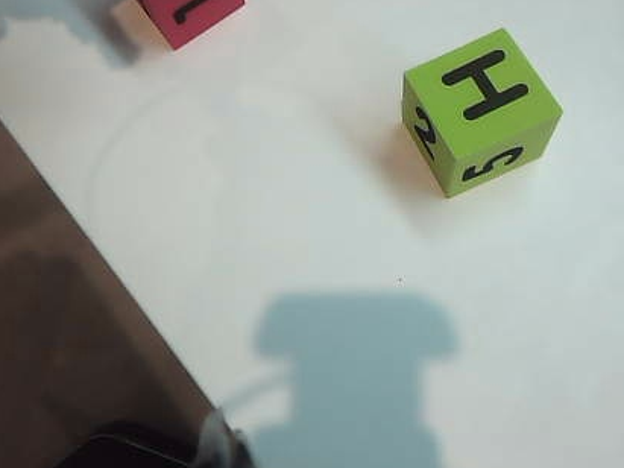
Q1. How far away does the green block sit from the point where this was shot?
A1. Its depth is about 30.5 centimetres.

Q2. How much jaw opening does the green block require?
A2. About 6.5 centimetres across.

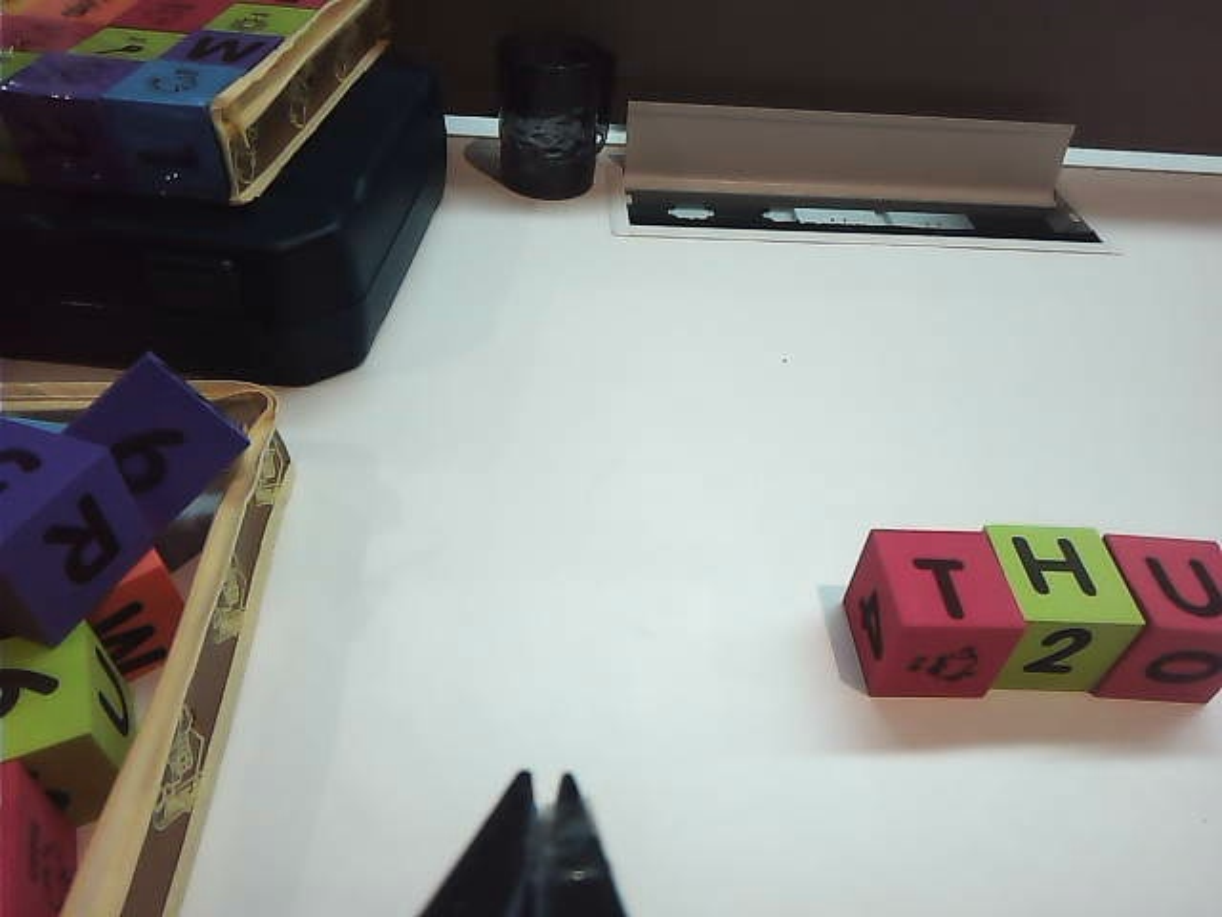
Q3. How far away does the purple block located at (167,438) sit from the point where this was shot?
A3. Its depth is about 34.3 centimetres.

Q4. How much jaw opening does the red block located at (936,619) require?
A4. About 7.4 centimetres across.

